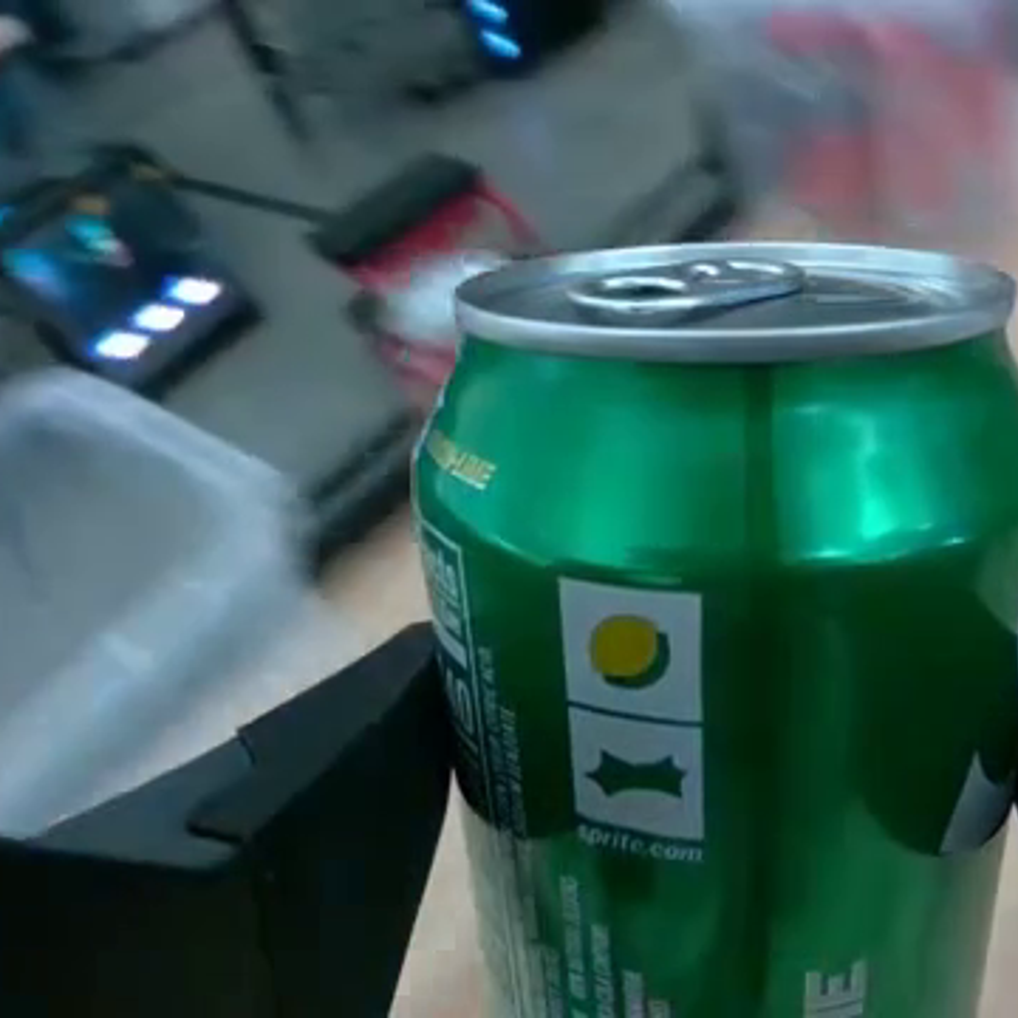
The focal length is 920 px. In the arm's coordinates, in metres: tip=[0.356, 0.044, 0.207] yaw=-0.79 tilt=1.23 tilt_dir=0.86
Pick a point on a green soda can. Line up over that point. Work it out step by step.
Green soda can: pixel (736, 598)
Spot straight below the gripper: (729, 676)
Gap right in the image ~ 0.006 m
Gap up in the image ~ -0.023 m, ignoring height (the point only appears above the landing spot because of the viewpoint)
Image right, in the arm's axes = (cos(yaw), sin(yaw)) = (cos(-0.79), sin(-0.79)) = (0.704, -0.710)
Image up, in the arm's axes = (-sin(yaw), cos(yaw)) = (0.710, 0.704)
Move = gap right * image right + gap up * image up = 0.006 * (0.704, -0.710) + (-0.023) * (0.710, 0.704) = (-0.012, -0.020) m
Target = tip + move = (0.356, 0.044) + (-0.012, -0.020) = (0.344, 0.024) m
Length of the move = sqrt((-0.012)**2 + (-0.020)**2) = 0.023 m
Lined up before moving (within 0.02 m)? 0.023 >= 0.02, so no
